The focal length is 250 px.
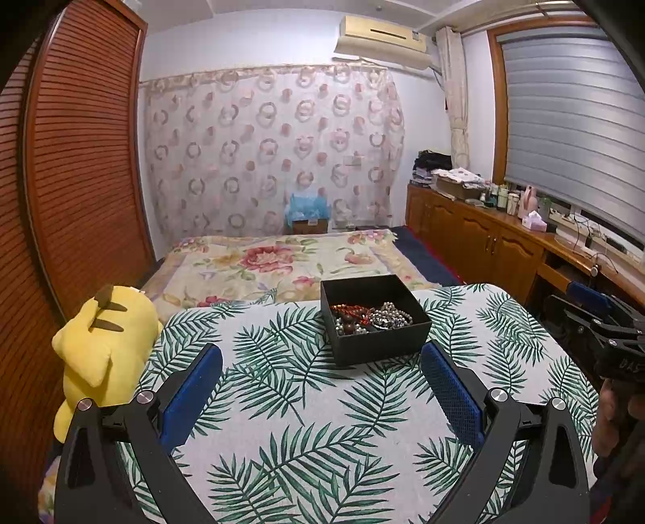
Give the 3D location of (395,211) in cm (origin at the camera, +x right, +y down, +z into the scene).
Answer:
(72.5, -62.1, 232.0)

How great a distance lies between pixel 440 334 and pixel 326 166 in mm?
1970

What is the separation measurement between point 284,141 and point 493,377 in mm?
2097

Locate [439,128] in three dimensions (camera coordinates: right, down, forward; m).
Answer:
(1.163, -1.451, 1.954)

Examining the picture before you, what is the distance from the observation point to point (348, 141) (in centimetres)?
193.3

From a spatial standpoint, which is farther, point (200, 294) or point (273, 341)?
point (200, 294)

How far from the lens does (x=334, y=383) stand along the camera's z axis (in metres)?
0.282

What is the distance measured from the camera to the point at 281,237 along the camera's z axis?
1.467m

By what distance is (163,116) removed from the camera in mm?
1461

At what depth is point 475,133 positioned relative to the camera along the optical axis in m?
1.615

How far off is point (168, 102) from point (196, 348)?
7.270 feet

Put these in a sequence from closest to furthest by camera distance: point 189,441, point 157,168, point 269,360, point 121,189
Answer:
point 189,441 → point 269,360 → point 121,189 → point 157,168

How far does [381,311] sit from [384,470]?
0.768 feet

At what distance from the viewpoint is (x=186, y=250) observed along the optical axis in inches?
48.17

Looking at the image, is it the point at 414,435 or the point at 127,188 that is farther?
the point at 127,188

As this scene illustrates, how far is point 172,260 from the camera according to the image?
1132mm

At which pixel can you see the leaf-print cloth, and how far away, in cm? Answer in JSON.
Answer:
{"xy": [282, 423], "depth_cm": 23.2}

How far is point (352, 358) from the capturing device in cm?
29.9
